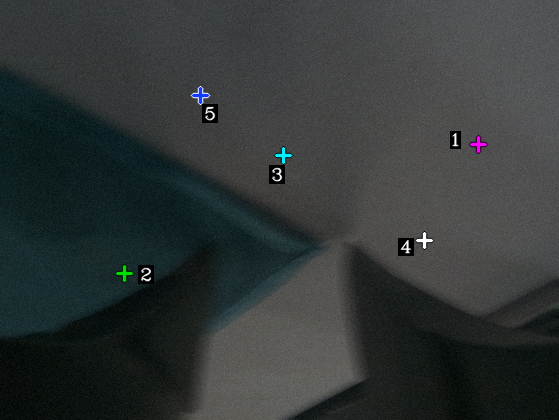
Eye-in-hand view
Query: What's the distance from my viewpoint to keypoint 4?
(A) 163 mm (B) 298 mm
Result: (A) 163 mm
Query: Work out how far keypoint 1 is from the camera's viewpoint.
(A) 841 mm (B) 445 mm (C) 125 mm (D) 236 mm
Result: (C) 125 mm
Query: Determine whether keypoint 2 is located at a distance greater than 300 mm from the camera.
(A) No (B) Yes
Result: (A) No
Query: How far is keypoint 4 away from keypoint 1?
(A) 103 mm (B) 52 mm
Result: (B) 52 mm
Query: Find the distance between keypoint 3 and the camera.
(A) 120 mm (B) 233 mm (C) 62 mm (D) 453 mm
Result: (A) 120 mm
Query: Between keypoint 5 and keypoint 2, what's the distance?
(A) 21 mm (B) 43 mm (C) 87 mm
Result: (C) 87 mm
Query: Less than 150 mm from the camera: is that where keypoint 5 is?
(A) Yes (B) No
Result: (A) Yes
